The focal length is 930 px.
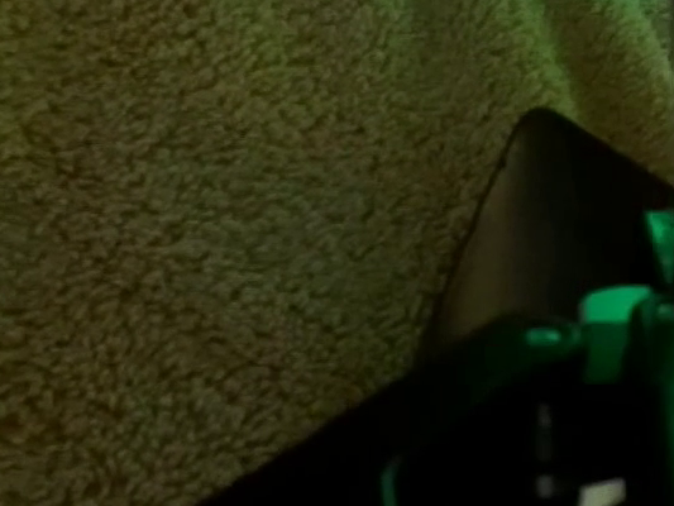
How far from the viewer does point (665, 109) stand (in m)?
0.220

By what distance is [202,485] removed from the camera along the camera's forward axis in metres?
0.178

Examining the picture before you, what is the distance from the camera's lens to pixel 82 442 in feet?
0.578

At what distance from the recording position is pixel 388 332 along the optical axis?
0.193 meters

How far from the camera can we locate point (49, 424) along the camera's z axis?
0.578ft

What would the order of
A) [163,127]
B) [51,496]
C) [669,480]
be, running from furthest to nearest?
[163,127]
[51,496]
[669,480]

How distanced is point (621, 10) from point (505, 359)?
0.480 ft

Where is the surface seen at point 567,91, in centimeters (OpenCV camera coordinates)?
(5.6, -3.9, 21.9)

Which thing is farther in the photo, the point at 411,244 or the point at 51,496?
the point at 411,244

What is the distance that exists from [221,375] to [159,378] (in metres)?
0.011

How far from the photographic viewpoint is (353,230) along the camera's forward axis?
0.199m

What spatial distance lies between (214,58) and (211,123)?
0.048 feet

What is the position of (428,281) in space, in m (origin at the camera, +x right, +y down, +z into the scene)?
(0.020, 0.006, 0.199)

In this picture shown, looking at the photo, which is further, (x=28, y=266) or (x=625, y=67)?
(x=625, y=67)

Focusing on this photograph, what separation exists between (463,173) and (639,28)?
0.216ft

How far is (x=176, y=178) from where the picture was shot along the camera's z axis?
0.191m

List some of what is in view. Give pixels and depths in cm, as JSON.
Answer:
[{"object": "greenish towel", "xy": [81, 158], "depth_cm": 19.1}]

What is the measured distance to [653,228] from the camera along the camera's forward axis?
5.97 inches
